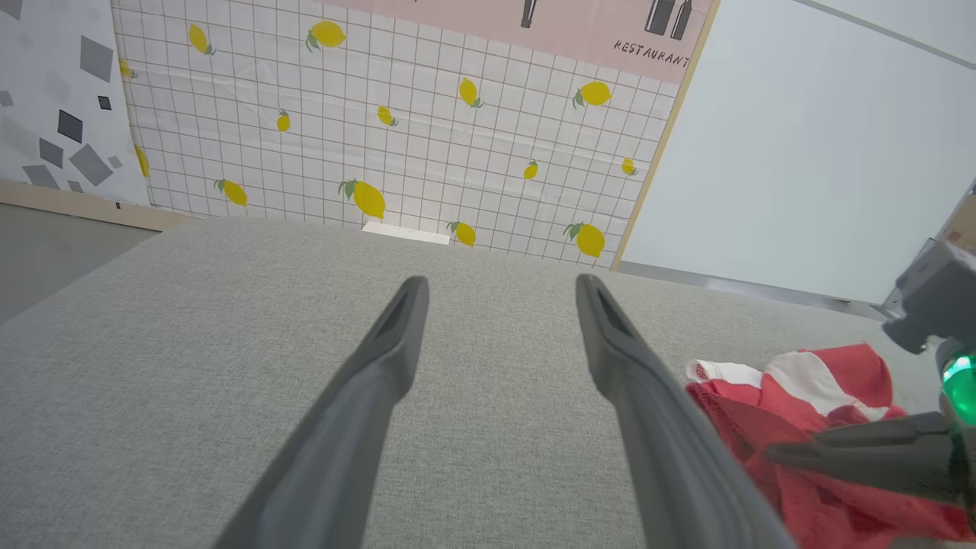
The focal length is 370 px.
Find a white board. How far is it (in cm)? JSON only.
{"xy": [814, 176], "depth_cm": 105.0}
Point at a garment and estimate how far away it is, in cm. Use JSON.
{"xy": [821, 390], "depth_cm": 25.3}
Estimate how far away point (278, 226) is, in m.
0.440
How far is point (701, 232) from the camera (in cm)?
113.4
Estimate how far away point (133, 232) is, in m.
0.944
